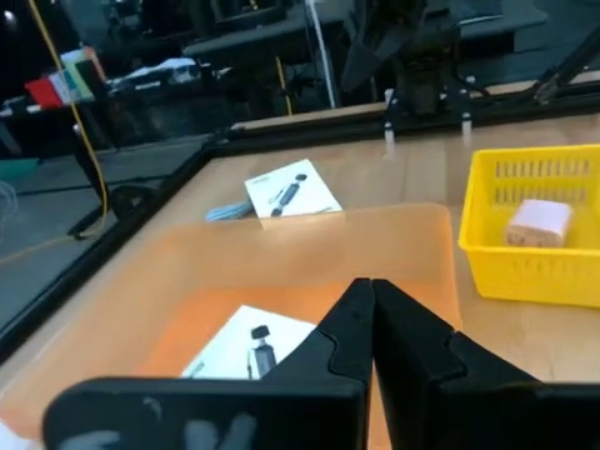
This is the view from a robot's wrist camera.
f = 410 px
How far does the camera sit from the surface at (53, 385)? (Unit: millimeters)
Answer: About 248 mm.
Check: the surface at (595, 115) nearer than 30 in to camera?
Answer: yes
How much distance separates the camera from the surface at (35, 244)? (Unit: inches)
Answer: About 108.2 in from the camera.
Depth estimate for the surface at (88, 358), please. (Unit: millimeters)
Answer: Approximately 274 mm.
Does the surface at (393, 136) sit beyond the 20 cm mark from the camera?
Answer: yes
